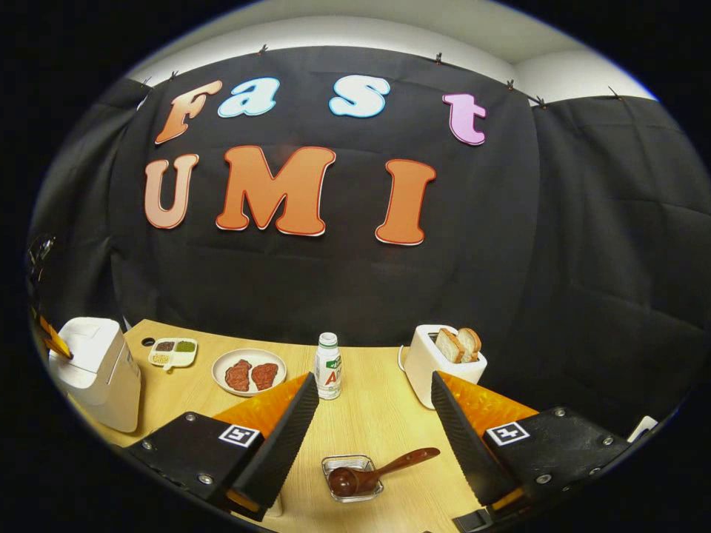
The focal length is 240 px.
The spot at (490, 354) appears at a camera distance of 86.6 cm.
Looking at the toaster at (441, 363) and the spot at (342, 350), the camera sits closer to the toaster at (441, 363).
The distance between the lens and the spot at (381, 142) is 71.1 cm.
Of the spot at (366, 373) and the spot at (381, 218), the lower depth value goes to the spot at (366, 373).
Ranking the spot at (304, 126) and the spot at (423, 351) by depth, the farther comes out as the spot at (304, 126).
